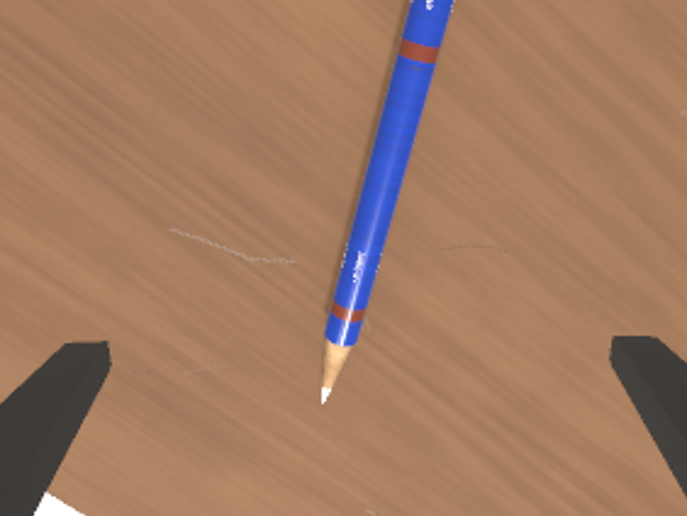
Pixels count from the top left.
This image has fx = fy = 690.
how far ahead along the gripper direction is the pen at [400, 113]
0.058 m
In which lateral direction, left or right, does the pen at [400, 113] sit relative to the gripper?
right
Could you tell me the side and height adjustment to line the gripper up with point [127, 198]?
0.062 m left / 0.000 m up
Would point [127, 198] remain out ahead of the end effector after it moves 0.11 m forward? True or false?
false
